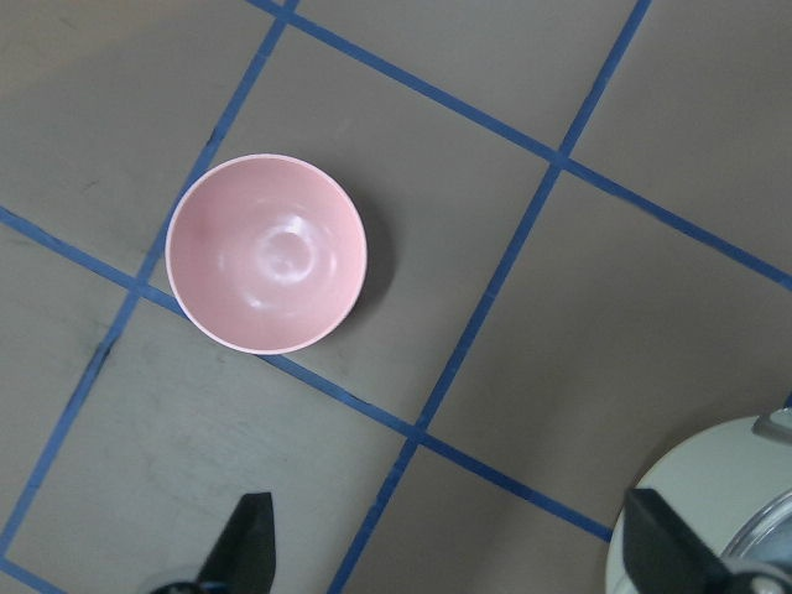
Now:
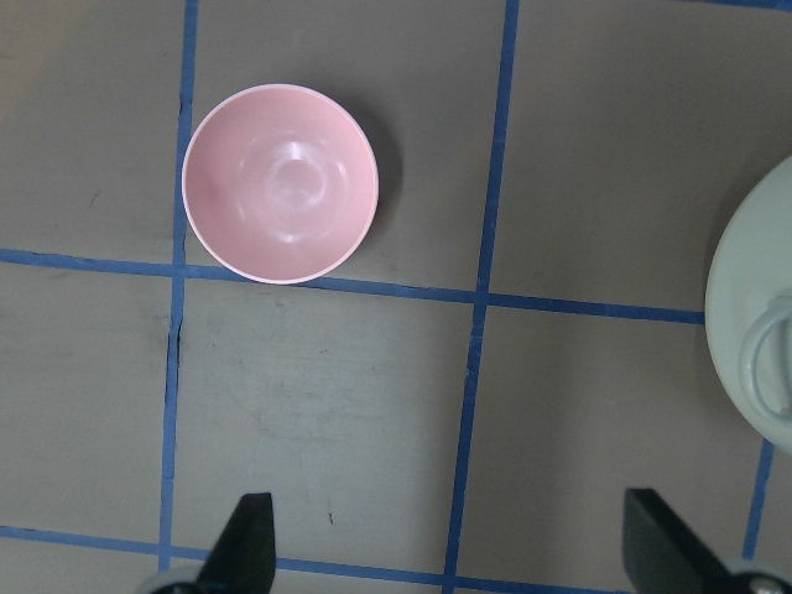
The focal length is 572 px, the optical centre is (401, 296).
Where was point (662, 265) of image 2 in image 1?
[598, 473]
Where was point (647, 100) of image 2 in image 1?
[639, 314]
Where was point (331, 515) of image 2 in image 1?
hidden
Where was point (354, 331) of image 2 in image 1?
[281, 415]
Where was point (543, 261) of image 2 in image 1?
[488, 423]
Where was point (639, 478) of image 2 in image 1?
out of view
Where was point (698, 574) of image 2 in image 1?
on the gripper
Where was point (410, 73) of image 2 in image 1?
[433, 199]
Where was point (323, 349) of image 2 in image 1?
[243, 421]
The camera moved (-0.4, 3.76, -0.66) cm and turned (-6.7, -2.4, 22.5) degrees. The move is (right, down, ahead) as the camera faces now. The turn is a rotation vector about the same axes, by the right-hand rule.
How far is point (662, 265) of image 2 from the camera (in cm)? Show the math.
In image 1: (598, 473)
Lens distortion: small
With the camera's turn undone = (598, 473) rotated by (6.7, 2.4, -22.5) degrees = (660, 314)
Shift in y = 314 - 265 = 49 px
Pixels from centre = 314 - 296 = 18 px
Depth = (focal length * move down - pixels from centre * move ahead) / shift = (572 * 3.76 - 18 * (-0.66)) / 49 = (2150.72 - (-11.88)) / 49 = 2162.6 / 49 = 44.1 cm
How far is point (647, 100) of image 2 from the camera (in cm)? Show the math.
In image 1: (639, 314)
Lens distortion: small
With the camera's turn undone = (639, 314) rotated by (6.7, 2.4, -22.5) degrees = (645, 148)
Shift in y = 148 - 100 = 48 px
Pixels from centre = 148 - 296 = -148 px
Depth = (focal length * move down - pixels from centre * move ahead) / shift = (572 * 3.76 - (-148) * (-0.66)) / 48 = (2150.72 - 97.68) / 48 = 2053.04 / 48 = 42.8 cm
